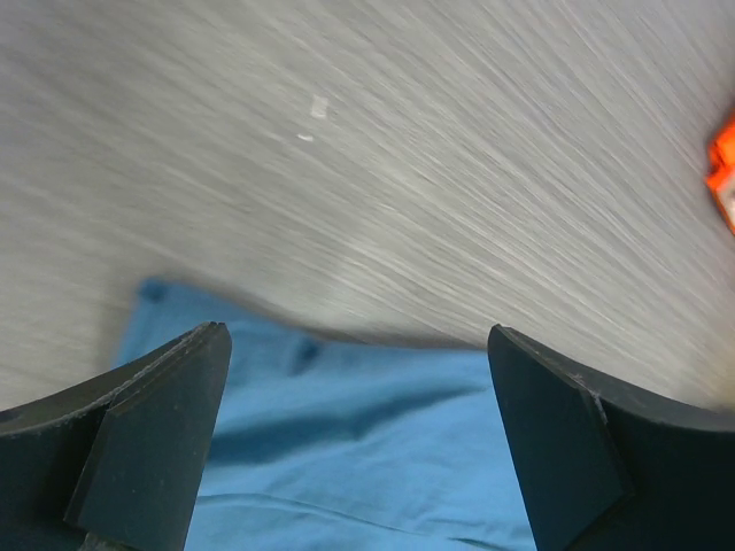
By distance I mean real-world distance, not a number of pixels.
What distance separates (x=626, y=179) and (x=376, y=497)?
301 mm

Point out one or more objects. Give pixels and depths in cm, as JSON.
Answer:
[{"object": "blue cloth", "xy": [346, 449], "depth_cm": 26.2}]

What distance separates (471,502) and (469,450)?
0.04 meters

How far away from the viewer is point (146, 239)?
206 millimetres

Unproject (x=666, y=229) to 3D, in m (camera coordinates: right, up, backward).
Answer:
(0.258, 0.042, -0.386)

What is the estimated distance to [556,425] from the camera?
0.10 metres

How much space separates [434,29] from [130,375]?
24.8 cm

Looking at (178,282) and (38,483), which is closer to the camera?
(38,483)

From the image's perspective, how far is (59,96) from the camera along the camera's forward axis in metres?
0.18

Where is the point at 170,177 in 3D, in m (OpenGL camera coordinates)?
(-0.091, 0.047, -0.207)

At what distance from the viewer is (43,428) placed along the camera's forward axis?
0.06 meters

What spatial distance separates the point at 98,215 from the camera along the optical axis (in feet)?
0.64

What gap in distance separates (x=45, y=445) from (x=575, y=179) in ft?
1.13

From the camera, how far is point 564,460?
9.4 centimetres

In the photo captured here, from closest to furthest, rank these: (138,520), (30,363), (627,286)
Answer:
(138,520), (30,363), (627,286)

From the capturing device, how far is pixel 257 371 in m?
0.23

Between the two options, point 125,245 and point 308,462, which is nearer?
point 125,245

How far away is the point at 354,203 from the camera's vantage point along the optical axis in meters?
0.25
